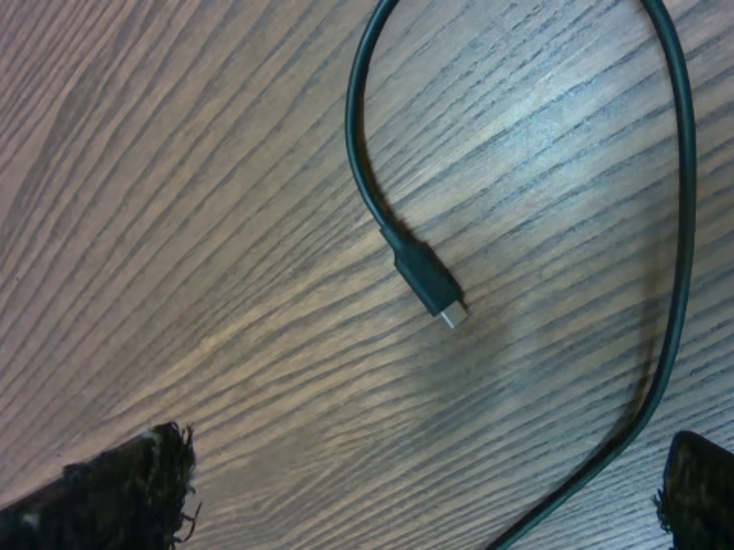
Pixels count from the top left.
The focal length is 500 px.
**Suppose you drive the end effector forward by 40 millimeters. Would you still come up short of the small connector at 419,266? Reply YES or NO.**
YES.

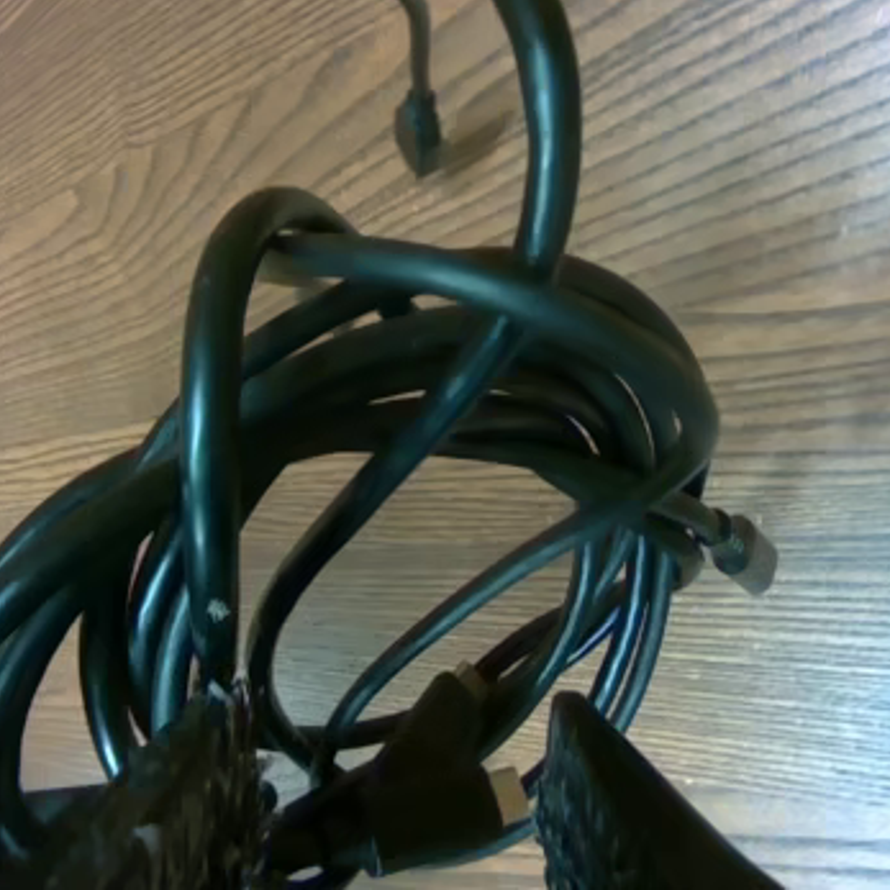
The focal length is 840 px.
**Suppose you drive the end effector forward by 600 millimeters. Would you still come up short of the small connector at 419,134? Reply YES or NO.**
NO.

